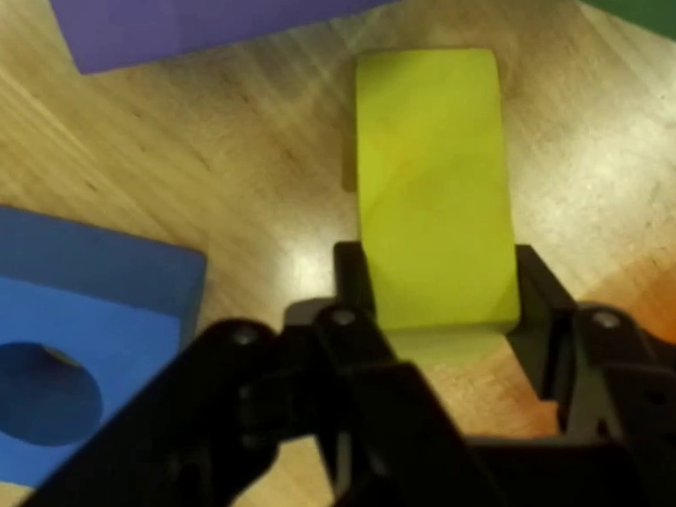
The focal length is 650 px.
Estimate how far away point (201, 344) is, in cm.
11.5
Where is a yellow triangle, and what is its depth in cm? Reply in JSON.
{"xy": [436, 163], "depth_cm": 16.2}
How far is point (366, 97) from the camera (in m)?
0.17
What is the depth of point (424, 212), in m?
0.16
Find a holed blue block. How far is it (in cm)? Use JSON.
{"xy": [45, 316], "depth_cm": 17.6}
